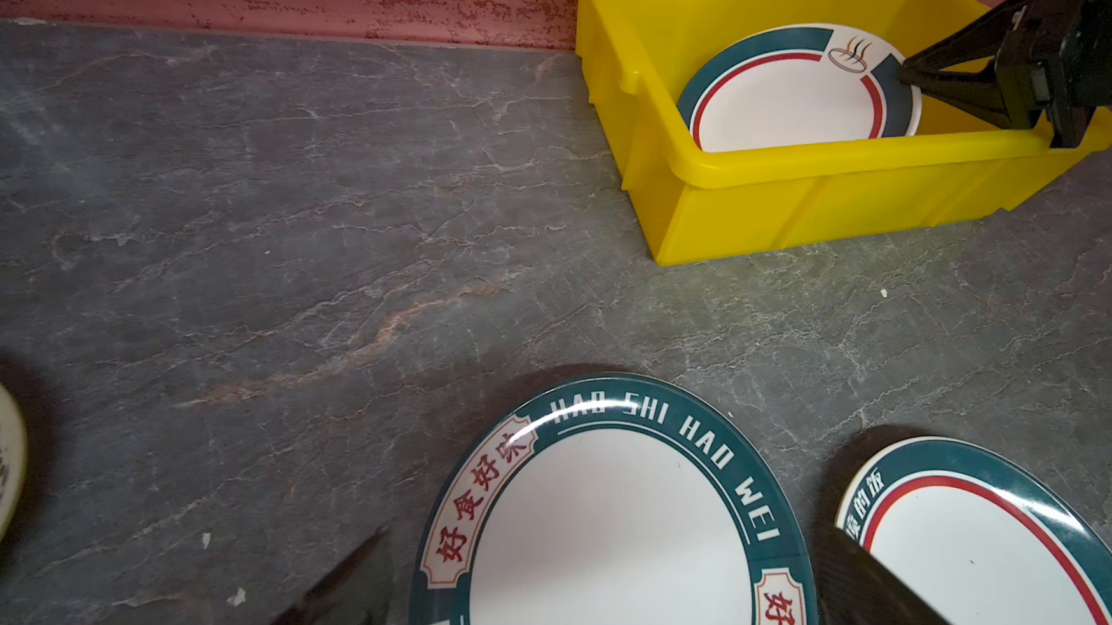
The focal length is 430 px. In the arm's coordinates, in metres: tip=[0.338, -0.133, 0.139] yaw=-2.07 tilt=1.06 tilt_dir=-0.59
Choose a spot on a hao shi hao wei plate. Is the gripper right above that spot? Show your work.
Hao shi hao wei plate: pixel (612, 568)
Where the gripper would land: (562, 583)
Error right in the picture ≈ 0.023 m
Error up in the picture ≈ 0.006 m
Picture right, in the arm's axes = (cos(yaw), sin(yaw)) = (cos(-2.07), sin(-2.07)) = (-0.479, -0.878)
Picture up, in the arm's axes = (-sin(yaw), cos(yaw)) = (0.878, -0.479)
Move = error right × picture right + error up × picture up = 0.023 × (-0.479, -0.878) + 0.006 × (0.878, -0.479) = (-0.006, -0.023) m
Goal = tip + move = (0.338, -0.133) + (-0.006, -0.023) = (0.332, -0.156) m
Distance to move = √((-0.006)² + (-0.023)²) = 0.024 m
Lined up (within 0.02 m)? 0.024 ≥ 0.02, so no
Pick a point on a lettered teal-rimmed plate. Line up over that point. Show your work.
Lettered teal-rimmed plate: pixel (803, 84)
Where the gripper would land: (562, 583)
Error right in the picture ≈ 0.168 m
Error up in the picture ≈ 0.318 m
Picture right, in the arm's axes = (cos(yaw), sin(yaw)) = (cos(-2.07), sin(-2.07)) = (-0.479, -0.878)
Picture up, in the arm's axes = (-sin(yaw), cos(yaw)) = (0.878, -0.479)
Move = error right × picture right + error up × picture up = 0.168 × (-0.479, -0.878) + 0.318 × (0.878, -0.479) = (0.199, -0.300) m
Goal = tip + move = (0.338, -0.133) + (0.199, -0.300) = (0.537, -0.433) m
Distance to move = √(0.199² + (-0.300)²) = 0.360 m
Already lined up (within 0.02 m)? 0.360 ≥ 0.02, so no
